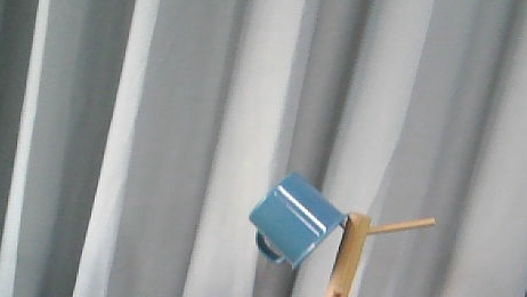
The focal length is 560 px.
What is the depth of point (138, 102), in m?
0.636
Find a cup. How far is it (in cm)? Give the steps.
Pixel: (294, 218)
Opposite edges: (266, 196), (316, 246)
Span in the image = sqrt((316 - 266)**2 + (246 - 196)**2) = 71 px
Real span ~ 6.6 cm
Distance from the camera = focal length * real span / span in the image = 560 * 6.6 / 71 = 52.1 cm
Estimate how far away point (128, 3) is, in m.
0.659
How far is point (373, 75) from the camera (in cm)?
63.4
